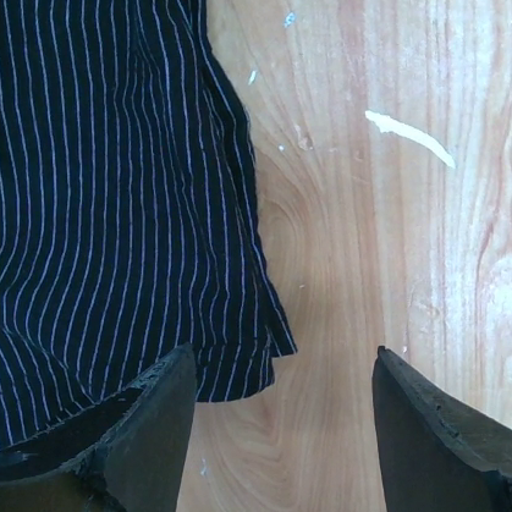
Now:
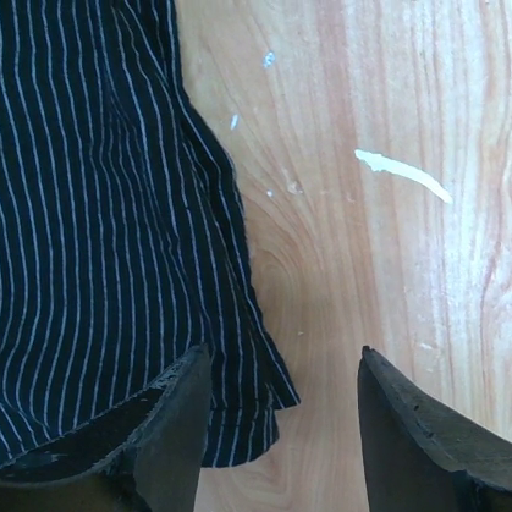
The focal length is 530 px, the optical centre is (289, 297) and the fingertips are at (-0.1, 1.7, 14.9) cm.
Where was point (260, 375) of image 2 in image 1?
[261, 317]
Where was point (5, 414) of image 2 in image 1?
[12, 345]
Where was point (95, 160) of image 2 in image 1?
[118, 104]
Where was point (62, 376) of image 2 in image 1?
[71, 309]
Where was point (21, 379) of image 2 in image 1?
[31, 309]
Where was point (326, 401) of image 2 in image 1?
[322, 355]
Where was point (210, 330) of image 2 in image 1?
[216, 269]
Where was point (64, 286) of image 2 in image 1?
[78, 224]
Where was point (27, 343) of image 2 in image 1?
[39, 276]
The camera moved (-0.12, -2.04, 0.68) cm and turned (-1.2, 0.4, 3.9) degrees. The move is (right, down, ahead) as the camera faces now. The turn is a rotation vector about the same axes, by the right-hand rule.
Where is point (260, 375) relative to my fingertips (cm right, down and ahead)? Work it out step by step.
Match in image 1: (261, 317)
Lens distortion: small
Corrected for the turn = (261, 317) rotated by (1.2, -0.4, -3.9) degrees = (258, 308)
Shift in y = 308 - 375 = -67 px
Pixels from centre = 308 - 297 = 11 px
Depth = (focal length * move down - pixels from centre * move ahead) / shift = (530 * (-2.04) - 11 * 0.68) / (-67) = (-1081.2 - 7.48) / (-67) = -1088.68 / (-67) = 16.2 cm
Right of the camera = (x - centre x) * depth / focal length = (260 - 289) * 16.2 / 530 = -0.9 cm
Down from the camera = (y - centre y) * depth / focal length = (375 - 297) * 16.2 / 530 = 2.4 cm
Offset = (right, down, depth) - fingertips = (-0.9, 2.4, 16.2) - (-0.1, 1.7, 14.9) = (-0.8, 0.7, 1.3) cm
Would closing now pinch that exact spot? maybe
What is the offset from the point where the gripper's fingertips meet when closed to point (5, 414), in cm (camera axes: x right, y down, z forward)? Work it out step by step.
Match in image 1: (12, 345)
Lens distortion: small
Corrected for the turn = (12, 345) rotated by (1.2, -0.4, -3.9) degrees = (11, 353)
Shift in y = 353 - 414 = -61 px
Pixels from centre = 353 - 297 = 56 px
Depth = (focal length * move down - pixels from centre * move ahead) / shift = (530 * (-2.04) - 56 * 0.68) / (-61) = (-1081.2 - 38.08) / (-61) = -1119.28 / (-61) = 18.3 cm
Right of the camera = (x - centre x) * depth / focal length = (5 - 289) * 18.3 / 530 = -9.8 cm
Down from the camera = (y - centre y) * depth / focal length = (414 - 297) * 18.3 / 530 = 4.0 cm
Offset = (right, down, depth) - fingertips = (-9.8, 4.0, 18.3) - (-0.1, 1.7, 14.9) = (-9.7, 2.3, 3.4) cm
Would closing now pinch that exact spot? no
